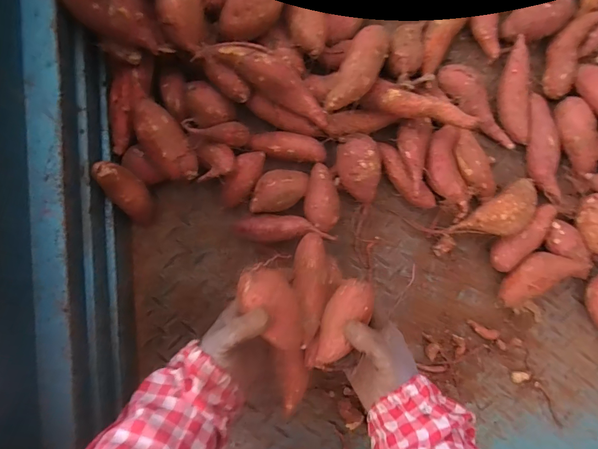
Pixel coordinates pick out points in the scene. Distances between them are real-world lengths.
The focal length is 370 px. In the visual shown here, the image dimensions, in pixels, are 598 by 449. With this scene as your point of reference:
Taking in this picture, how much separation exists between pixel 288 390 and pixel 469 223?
30.8 centimetres

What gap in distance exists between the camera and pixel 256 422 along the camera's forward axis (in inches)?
20.99

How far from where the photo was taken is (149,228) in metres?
0.542

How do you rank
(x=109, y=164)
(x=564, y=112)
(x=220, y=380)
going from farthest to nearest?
(x=564, y=112), (x=109, y=164), (x=220, y=380)

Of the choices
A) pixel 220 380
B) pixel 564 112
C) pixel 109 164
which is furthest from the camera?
pixel 564 112

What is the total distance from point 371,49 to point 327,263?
267 millimetres

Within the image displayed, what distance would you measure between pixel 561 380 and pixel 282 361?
0.413 m

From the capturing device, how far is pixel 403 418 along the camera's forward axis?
0.349m

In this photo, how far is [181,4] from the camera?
1.396ft

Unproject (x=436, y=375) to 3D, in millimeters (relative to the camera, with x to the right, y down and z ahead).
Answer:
(194, 211, 510)

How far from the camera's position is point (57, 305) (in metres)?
0.397

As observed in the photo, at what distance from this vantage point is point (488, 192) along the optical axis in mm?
489

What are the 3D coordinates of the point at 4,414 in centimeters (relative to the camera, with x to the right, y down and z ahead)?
(-24.5, 15.9, 32.4)

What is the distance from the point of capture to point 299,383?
0.407 metres

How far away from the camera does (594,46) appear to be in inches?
19.94

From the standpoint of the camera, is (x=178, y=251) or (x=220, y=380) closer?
(x=220, y=380)

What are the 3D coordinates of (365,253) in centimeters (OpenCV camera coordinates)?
(9.6, 4.1, 52.5)

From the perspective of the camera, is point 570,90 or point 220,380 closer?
point 220,380

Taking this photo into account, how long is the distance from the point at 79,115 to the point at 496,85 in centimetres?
55.2

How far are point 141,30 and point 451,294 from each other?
517 millimetres

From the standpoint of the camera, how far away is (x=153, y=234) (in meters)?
0.540

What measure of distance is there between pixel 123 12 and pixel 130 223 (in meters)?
0.261
